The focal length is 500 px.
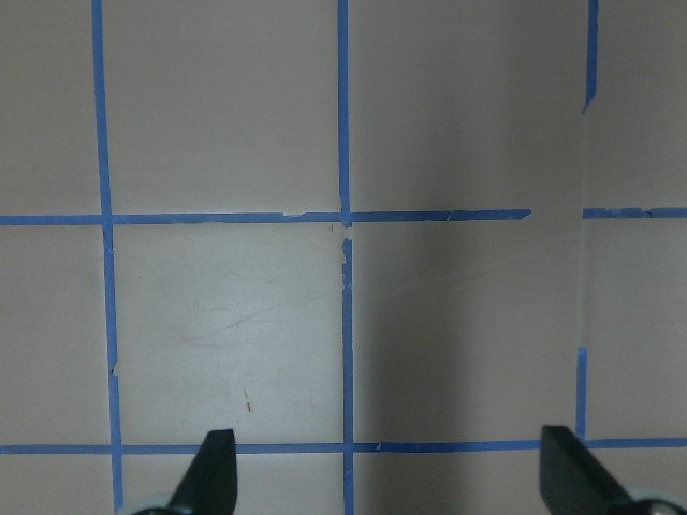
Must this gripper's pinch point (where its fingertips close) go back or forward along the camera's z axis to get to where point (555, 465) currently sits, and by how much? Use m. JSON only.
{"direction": "back", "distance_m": 0.026}

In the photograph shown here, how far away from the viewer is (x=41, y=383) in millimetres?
511

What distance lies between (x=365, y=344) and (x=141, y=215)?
26.0 centimetres

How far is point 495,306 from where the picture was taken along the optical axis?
1.652 feet

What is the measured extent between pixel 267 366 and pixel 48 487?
0.873 feet

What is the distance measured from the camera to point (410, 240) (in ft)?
1.64

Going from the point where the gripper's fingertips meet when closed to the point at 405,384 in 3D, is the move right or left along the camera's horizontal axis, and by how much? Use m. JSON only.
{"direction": "right", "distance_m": 0.048}

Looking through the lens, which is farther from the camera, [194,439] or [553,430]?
[194,439]

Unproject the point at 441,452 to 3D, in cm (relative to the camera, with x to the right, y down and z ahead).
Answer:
(9.9, 20.0, 51.6)

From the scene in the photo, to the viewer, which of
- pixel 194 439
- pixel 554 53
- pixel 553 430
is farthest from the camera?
pixel 194 439

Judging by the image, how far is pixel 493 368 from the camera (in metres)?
0.51

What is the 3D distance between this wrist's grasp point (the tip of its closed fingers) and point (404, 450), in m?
0.39

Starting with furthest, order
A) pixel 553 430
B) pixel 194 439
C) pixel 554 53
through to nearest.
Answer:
pixel 194 439 → pixel 554 53 → pixel 553 430

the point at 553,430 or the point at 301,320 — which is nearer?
the point at 553,430

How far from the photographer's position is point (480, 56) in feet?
1.59

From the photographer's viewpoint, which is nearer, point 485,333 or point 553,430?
point 553,430

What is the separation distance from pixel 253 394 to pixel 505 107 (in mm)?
382

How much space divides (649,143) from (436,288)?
0.833 feet

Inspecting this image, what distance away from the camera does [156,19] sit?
483mm

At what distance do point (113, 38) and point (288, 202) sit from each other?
0.23 m

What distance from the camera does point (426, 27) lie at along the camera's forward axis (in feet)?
1.58

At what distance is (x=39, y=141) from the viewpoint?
0.49 m

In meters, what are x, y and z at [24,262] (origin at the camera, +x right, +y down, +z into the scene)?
(-0.325, 0.003, 0.501)

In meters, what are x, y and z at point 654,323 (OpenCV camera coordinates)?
(0.313, 0.065, 0.505)

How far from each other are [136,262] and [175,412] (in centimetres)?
16.0

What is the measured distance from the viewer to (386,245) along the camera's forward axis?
1.638ft

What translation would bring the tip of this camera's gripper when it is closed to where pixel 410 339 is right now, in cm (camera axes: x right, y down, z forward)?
(5.3, 2.4, 34.7)
